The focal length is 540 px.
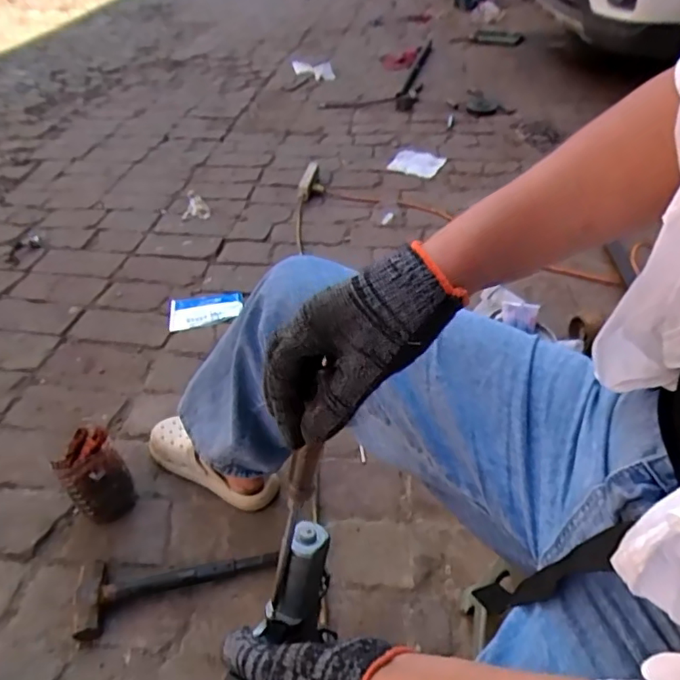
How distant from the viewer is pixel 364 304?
0.309m

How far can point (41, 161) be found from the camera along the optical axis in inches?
83.15

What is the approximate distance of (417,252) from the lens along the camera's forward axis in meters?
0.306

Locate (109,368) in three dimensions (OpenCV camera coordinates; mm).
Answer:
(-499, 62, 1174)

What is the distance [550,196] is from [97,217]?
65.59 inches

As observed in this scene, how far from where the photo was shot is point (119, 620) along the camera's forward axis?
781 millimetres

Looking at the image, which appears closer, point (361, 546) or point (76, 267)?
point (361, 546)

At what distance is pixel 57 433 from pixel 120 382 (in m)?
0.154

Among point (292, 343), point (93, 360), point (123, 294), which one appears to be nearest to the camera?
point (292, 343)

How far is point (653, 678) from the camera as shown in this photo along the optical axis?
273 millimetres

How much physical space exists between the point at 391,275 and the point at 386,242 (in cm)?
128.1

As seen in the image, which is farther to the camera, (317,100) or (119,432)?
(317,100)

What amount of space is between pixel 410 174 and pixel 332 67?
1.186 metres

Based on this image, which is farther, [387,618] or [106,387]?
[106,387]

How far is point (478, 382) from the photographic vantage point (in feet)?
1.632

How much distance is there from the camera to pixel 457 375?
502 mm

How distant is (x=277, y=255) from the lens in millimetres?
1490

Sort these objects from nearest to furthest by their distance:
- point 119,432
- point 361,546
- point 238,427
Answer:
point 238,427
point 361,546
point 119,432

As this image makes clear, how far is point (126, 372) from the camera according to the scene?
1.168 metres

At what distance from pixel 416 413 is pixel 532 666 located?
0.215m

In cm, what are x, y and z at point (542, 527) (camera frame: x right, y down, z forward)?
(16.1, 14.9, 43.2)

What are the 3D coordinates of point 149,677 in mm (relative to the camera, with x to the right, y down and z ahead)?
(-256, 453, 729)

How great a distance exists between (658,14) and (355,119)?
1184mm
